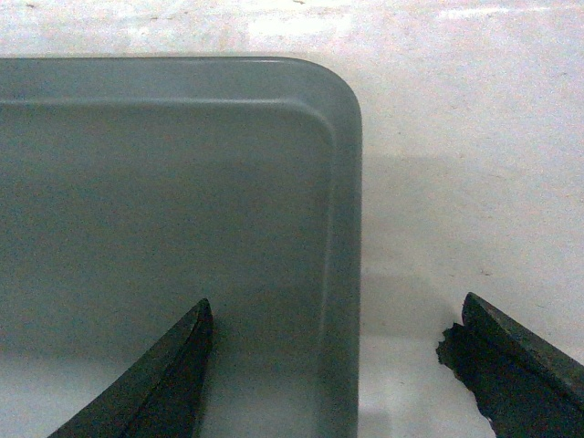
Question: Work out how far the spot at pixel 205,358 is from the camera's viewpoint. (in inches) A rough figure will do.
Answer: 3 inches

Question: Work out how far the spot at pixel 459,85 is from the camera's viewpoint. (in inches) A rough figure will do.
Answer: 6 inches

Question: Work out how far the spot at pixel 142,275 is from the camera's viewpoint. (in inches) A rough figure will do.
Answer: 4 inches

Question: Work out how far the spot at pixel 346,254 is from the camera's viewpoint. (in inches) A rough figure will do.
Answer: 4 inches

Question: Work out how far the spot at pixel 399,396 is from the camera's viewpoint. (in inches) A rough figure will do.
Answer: 4 inches

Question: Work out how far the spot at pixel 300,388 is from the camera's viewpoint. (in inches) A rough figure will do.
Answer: 4 inches

